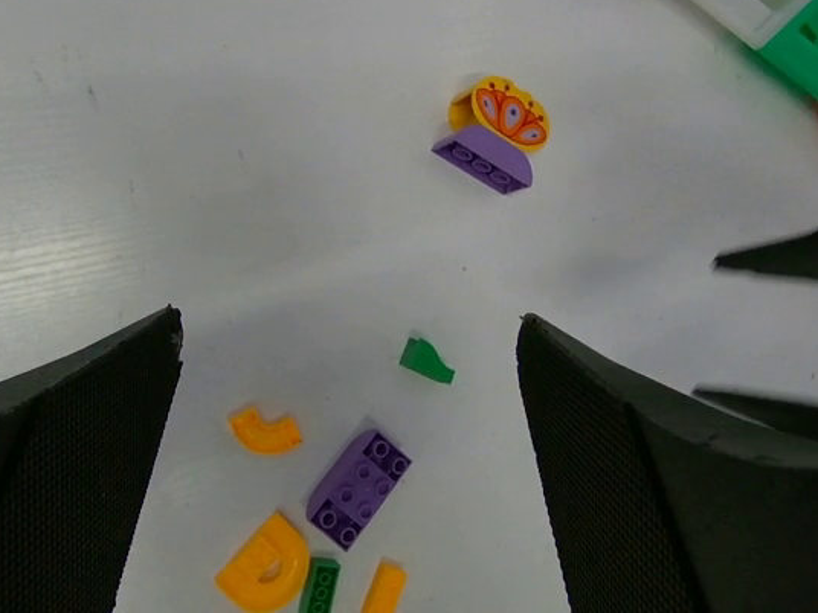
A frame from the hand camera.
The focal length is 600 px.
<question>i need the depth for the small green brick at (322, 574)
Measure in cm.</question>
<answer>34 cm.</answer>
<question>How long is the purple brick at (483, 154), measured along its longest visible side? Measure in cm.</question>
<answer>6 cm.</answer>
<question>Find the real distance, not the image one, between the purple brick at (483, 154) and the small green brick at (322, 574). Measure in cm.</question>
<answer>27 cm.</answer>
